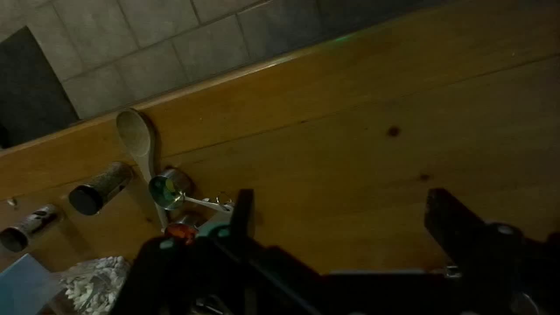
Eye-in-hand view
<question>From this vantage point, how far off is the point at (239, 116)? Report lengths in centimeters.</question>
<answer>About 43.8 centimeters from the camera.</answer>
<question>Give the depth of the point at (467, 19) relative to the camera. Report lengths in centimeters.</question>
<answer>Its depth is about 33.1 centimeters.</answer>
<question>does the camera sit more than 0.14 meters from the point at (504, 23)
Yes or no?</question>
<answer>Yes</answer>
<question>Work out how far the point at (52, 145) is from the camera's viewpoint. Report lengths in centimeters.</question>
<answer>Looks like 54.7 centimeters.</answer>
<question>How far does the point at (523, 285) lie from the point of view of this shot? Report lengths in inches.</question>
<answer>I'd say 4.5 inches.</answer>
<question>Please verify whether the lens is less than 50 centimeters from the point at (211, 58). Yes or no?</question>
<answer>No</answer>
